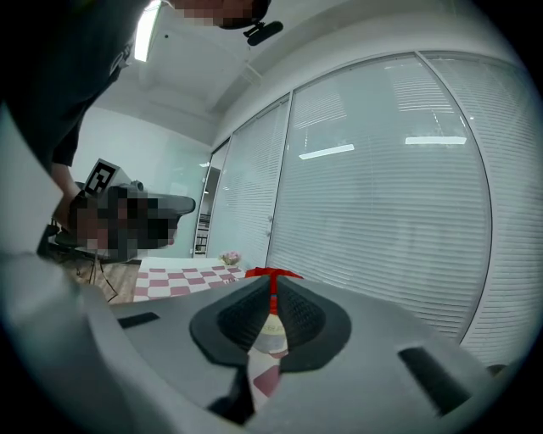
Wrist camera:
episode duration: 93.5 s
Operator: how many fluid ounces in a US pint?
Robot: 16 fluid ounces
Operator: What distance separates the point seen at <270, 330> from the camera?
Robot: 9.8 inches
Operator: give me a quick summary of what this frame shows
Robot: A fisheye wrist view of a bright office with blind-covered glass partitions, a checkered table, something red near the dark gripper fingers, and a person at left holding a device with a black-and-white marker.
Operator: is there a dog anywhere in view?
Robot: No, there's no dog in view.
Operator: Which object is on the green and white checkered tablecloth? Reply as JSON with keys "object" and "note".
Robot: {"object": "a bunch of flowers", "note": "the checkered cloth is pinkish-purple and white, not green and white"}
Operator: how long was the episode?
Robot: 93.5 seconds
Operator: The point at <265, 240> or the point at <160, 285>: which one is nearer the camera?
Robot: the point at <160, 285>
